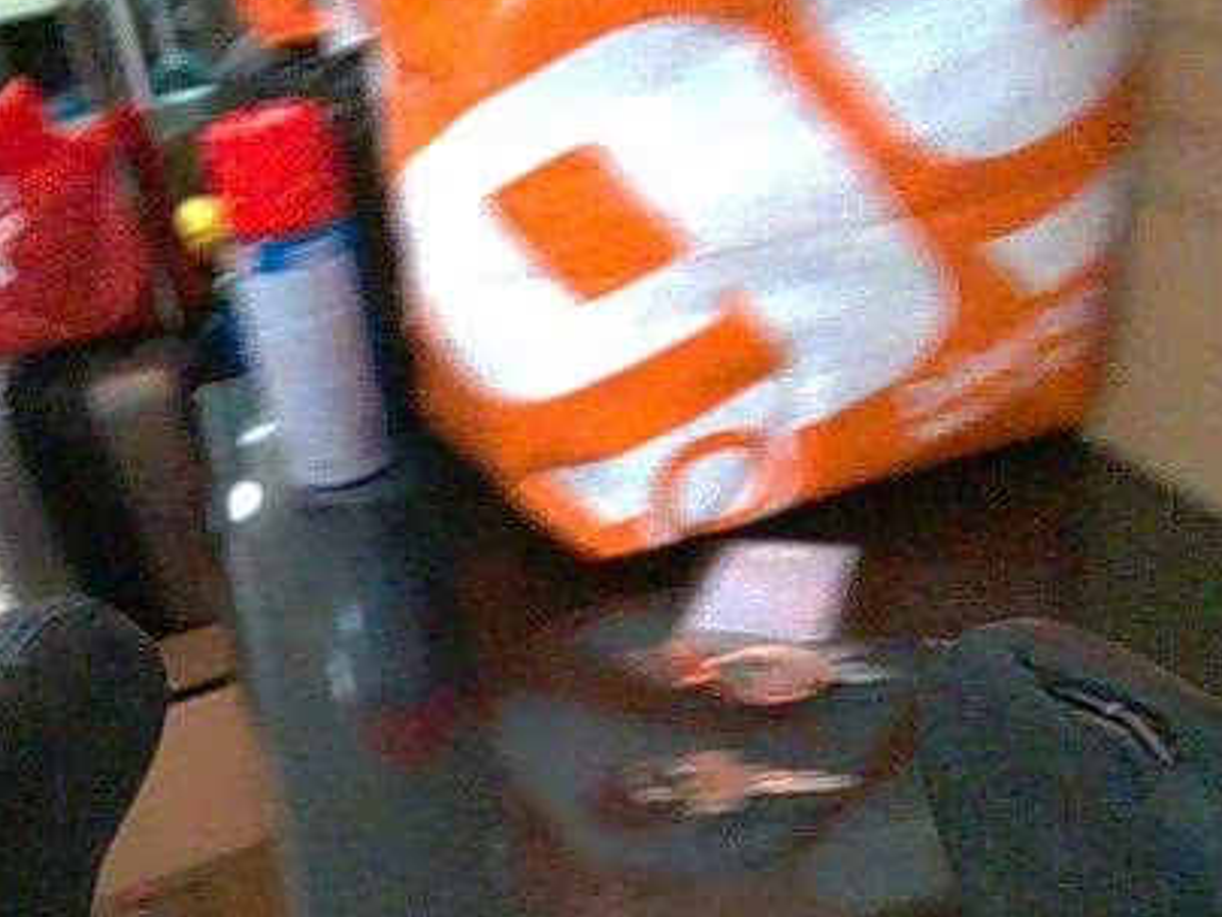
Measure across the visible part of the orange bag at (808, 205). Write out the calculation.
Real span ≈ 29.4 cm
Opposite edges: (397, 205), (1117, 205)
Apparent span = 1117 - 397 = 720 px
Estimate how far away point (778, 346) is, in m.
0.489
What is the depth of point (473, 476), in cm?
62.5
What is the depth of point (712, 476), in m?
0.516
